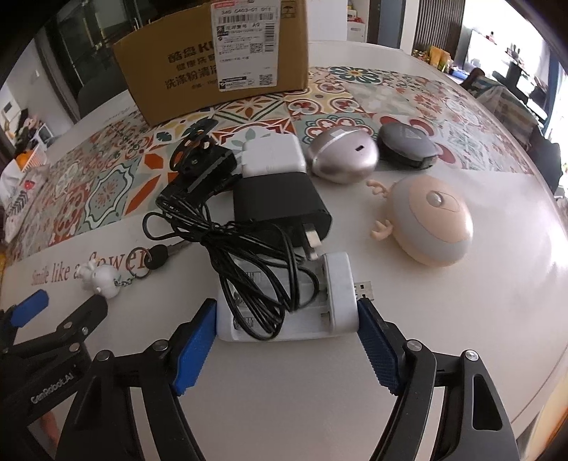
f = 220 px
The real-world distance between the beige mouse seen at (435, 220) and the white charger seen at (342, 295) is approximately 7.5 cm.
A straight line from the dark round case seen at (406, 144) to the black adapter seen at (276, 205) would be 12.8 cm long.
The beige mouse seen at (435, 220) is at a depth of 11.2 cm.
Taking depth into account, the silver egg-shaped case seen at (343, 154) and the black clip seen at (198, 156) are 11.0 cm apart.
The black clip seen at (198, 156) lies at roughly 15.2 cm from the camera.
